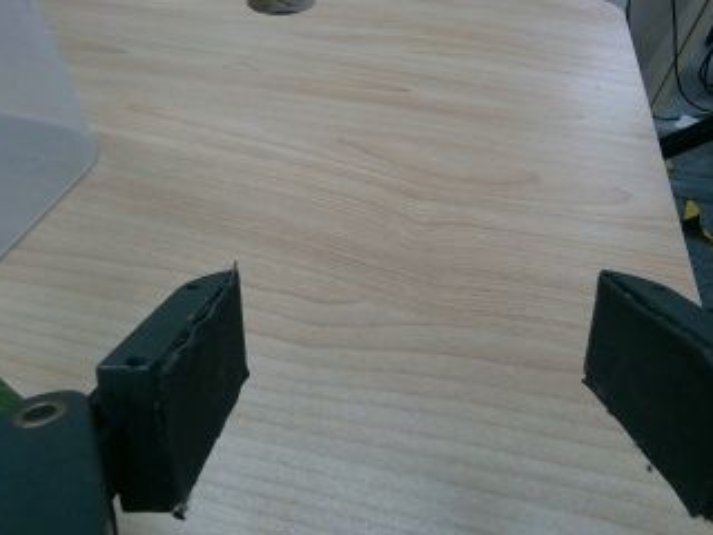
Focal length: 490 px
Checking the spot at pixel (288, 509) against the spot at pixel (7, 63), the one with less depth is the spot at pixel (288, 509).
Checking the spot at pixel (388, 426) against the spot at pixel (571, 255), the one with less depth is the spot at pixel (388, 426).
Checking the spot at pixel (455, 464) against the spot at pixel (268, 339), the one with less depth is the spot at pixel (455, 464).
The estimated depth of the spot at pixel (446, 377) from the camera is 16 centimeters.
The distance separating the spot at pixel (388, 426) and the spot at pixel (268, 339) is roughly 5 centimeters.
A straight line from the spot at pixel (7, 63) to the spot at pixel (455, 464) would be 21 centimeters long.
